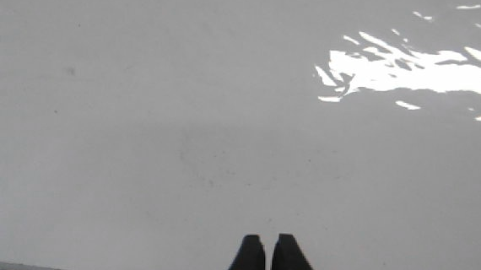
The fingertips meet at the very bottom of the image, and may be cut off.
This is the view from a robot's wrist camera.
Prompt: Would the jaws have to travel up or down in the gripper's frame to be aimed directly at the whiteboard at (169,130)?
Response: up

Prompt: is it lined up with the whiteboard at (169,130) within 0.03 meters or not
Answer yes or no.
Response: no

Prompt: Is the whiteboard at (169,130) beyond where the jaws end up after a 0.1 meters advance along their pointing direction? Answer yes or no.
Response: no

